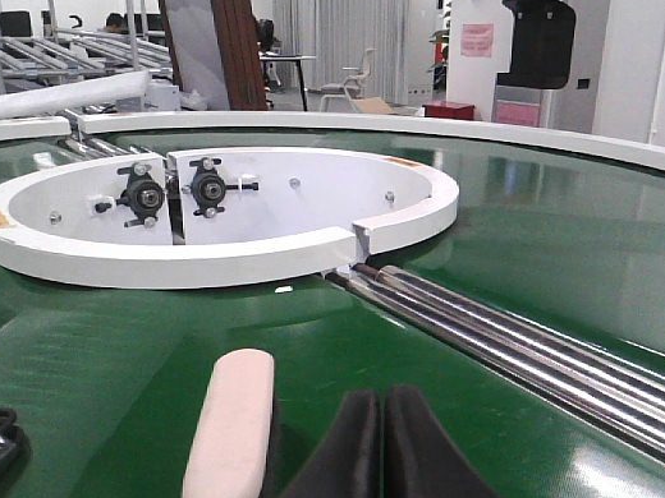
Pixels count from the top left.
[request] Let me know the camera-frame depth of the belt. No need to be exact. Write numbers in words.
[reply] nineteen inches
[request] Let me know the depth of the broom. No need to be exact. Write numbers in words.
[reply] twelve inches
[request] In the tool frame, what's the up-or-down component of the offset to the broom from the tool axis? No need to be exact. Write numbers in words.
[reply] five inches down
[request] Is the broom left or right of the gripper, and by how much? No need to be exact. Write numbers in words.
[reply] three inches left
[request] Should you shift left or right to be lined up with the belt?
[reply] left
